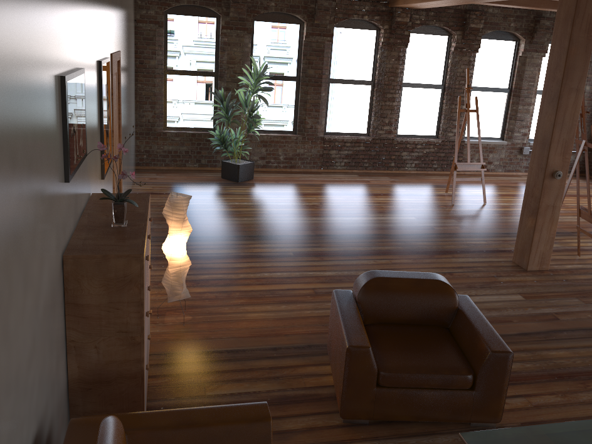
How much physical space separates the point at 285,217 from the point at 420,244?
189 centimetres

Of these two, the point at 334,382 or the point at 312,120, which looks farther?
the point at 312,120

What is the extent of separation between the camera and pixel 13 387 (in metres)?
1.98

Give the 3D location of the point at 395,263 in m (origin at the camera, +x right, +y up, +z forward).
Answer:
(1.13, -0.46, 6.35)

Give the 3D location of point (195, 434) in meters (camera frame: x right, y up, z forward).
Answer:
(-0.47, -1.00, 2.68)

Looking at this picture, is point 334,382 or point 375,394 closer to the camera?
point 375,394

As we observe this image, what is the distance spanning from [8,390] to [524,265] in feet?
18.9

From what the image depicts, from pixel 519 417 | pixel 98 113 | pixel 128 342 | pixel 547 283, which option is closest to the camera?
pixel 128 342

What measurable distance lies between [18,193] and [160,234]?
4774 millimetres

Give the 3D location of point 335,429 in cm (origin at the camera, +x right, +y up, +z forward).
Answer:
(25, -131, 359)

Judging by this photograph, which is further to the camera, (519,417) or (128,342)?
(519,417)

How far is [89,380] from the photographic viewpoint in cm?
310

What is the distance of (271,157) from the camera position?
10303 mm

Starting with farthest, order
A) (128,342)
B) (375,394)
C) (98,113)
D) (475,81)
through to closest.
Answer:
1. (475,81)
2. (98,113)
3. (375,394)
4. (128,342)

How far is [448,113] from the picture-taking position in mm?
10819

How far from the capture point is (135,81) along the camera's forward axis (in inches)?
368

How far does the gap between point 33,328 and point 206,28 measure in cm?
818

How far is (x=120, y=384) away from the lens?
315cm

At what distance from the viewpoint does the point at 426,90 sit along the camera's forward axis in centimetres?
1071

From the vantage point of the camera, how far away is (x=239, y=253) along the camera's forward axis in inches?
249

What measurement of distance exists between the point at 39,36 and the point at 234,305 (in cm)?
326

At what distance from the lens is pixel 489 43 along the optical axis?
10718 millimetres

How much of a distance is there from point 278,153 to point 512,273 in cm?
521
